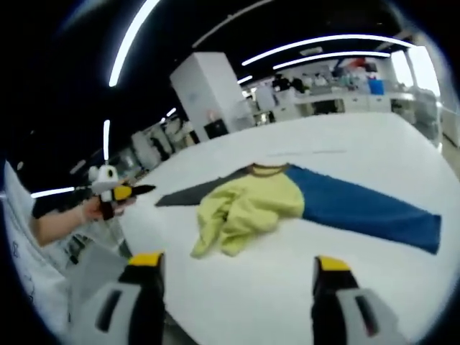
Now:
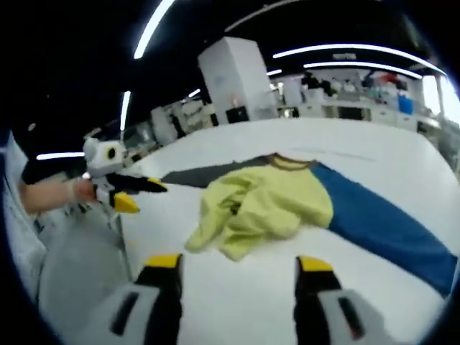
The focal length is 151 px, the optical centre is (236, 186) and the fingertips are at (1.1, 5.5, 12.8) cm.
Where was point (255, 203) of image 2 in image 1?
[239, 209]
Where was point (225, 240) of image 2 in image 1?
[222, 242]
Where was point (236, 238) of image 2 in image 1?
[230, 239]
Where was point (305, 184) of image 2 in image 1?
[280, 186]
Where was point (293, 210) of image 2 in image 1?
[272, 209]
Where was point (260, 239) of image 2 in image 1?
[249, 236]
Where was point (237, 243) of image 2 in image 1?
[231, 243]
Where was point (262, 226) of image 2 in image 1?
[248, 226]
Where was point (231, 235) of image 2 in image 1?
[225, 237]
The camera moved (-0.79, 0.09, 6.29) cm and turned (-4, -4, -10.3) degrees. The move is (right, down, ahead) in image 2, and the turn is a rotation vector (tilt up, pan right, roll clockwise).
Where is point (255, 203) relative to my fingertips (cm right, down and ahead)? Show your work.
In image 1: (239, 209)
Lens distortion: small
Corrected for the turn = (239, 209) rotated by (4, 4, 10.3) degrees = (246, 200)
Disparity in x = 246 - 255 = -9 px, too small to triangulate
Estimated depth ≈ 21.9 cm
Right of the camera = (x - centre x) * depth / focal length = (255 - 236) * 21.9 / 151 = 2.8 cm
Down from the camera = (y - centre y) * depth / focal length = (203 - 186) * 21.9 / 151 = 2.5 cm
From the fingertips = (right, down, depth) - fingertips = (2.8, 2.5, 21.9) - (1.1, 5.5, 12.8) = (1.7, -3.0, 9.1) cm
Between the fingers? no
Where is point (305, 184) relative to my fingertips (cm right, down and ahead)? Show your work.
In image 1: (280, 186)
Lens distortion: too large to triangulate
Estimated depth ≈ 29.2 cm
Right of the camera ≈ 14.2 cm
Down from the camera ≈ -0.5 cm
From the fingertips = (right, down, depth) - fingertips = (14.2, -0.5, 29.2) - (1.1, 5.5, 12.8) = (13.1, -6.0, 16.4) cm
Between the fingers? no
